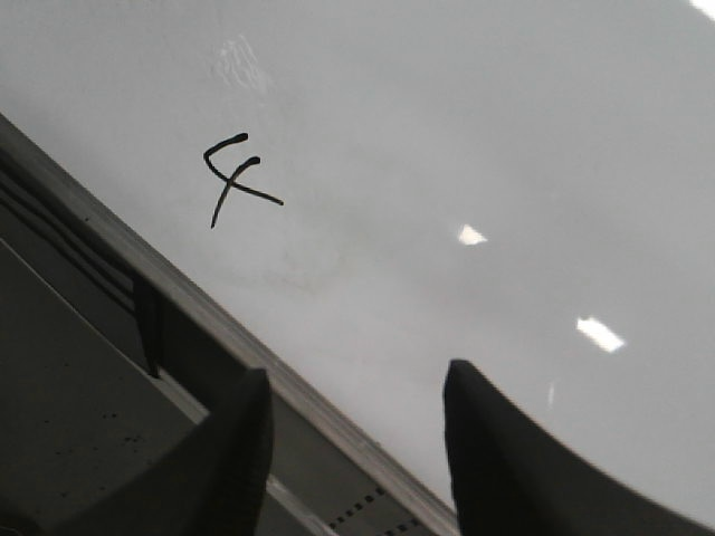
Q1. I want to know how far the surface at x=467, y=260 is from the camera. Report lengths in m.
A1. 0.309

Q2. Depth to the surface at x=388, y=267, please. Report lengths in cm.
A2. 32.4

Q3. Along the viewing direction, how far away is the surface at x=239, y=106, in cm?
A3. 34.2

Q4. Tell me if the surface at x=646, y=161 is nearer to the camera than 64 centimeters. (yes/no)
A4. Yes.

